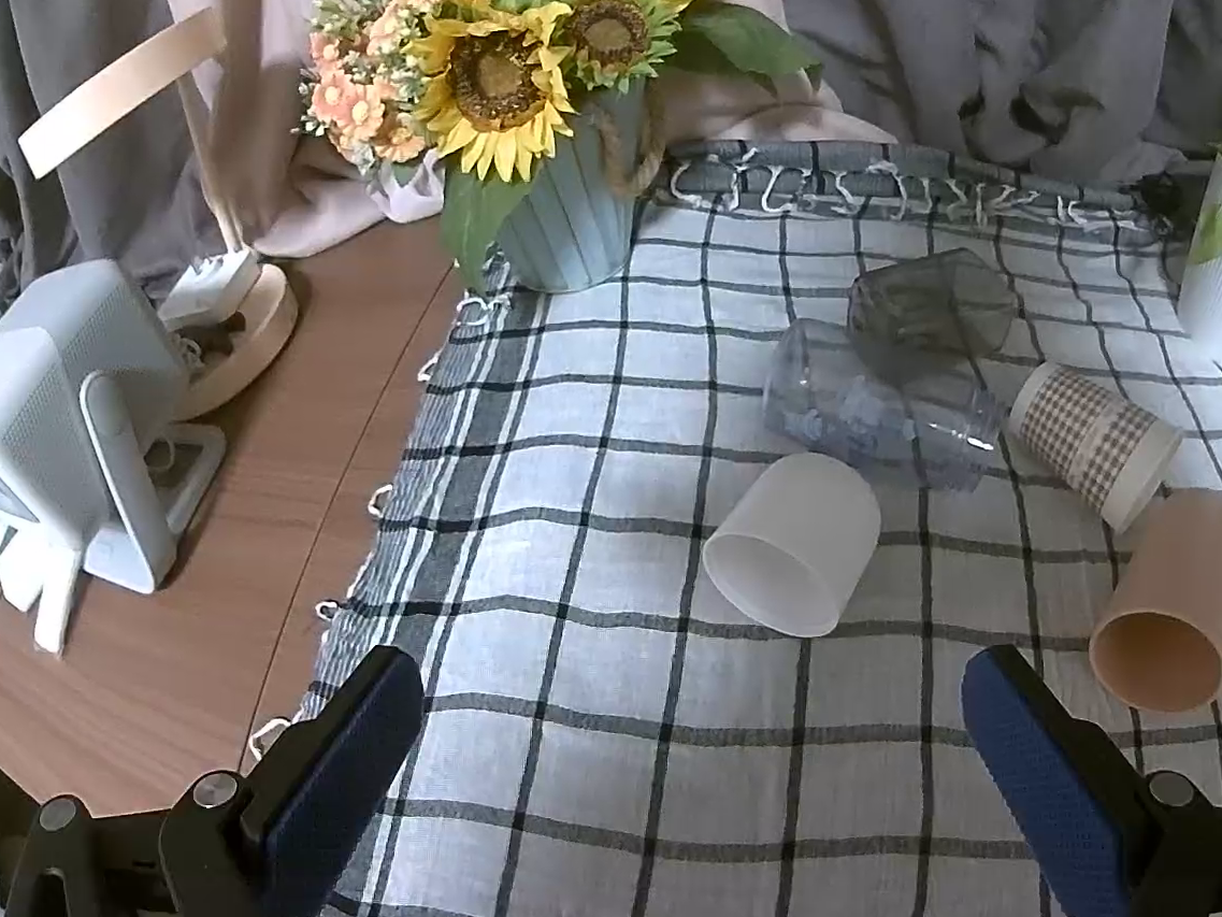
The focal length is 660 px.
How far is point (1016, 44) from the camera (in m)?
0.407
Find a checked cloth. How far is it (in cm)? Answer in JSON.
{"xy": [592, 808], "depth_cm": 26.0}
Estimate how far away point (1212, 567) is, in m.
0.239
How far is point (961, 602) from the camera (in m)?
0.311
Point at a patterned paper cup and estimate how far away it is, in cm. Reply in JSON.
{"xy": [1092, 442], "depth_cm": 30.7}
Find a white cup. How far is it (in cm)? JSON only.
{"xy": [791, 541], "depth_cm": 26.7}
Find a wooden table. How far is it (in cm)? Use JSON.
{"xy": [291, 506], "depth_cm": 37.5}
